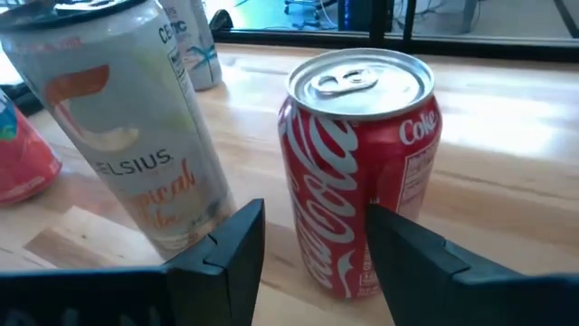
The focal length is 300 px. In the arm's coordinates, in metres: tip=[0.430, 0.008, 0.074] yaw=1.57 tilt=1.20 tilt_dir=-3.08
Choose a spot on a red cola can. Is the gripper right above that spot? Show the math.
Red cola can: at (363, 163)
Where the gripper would land: (327, 241)
Error right in the picture ≈ 0.015 m
Error up in the picture ≈ 0.004 m
Picture right, in the arm's axes = (cos(yaw), sin(yaw)) = (cos(1.57), sin(1.57)) = (0.001, 1.000)
Picture up, in the arm's axes = (-sin(yaw), cos(yaw)) = (-1.000, 0.001)
Move = error right × picture right + error up × picture up = 0.015 × (0.001, 1.000) + 0.004 × (-1.000, 0.001) = (-0.004, 0.015) m
New position = tip + move = (0.430, 0.008) + (-0.004, 0.015) = (0.426, 0.023) m
Distance to move = √((-0.004)² + 0.015²) = 0.016 m
Lined up (within 0.02 m)? 0.016 < 0.02, so yes
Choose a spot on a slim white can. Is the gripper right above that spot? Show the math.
Slim white can: at (127, 136)
Where the gripper would land: (327, 241)
Error right in the picture ≈ -0.073 m
Error up in the picture ≈ 0.024 m
Picture right, in the arm's axes = (cos(yaw), sin(yaw)) = (cos(1.57), sin(1.57)) = (0.001, 1.000)
Picture up, in the arm's axes = (-sin(yaw), cos(yaw)) = (-1.000, 0.001)
Move = error right × picture right + error up × picture up = -0.073 × (0.001, 1.000) + 0.024 × (-1.000, 0.001) = (-0.024, -0.073) m
New position = tip + move = (0.430, 0.008) + (-0.024, -0.073) = (0.406, -0.065) m
Distance to move = √((-0.024)² + (-0.073)²) = 0.077 m
Lined up (within 0.02 m)? 0.077 ≥ 0.02, so no
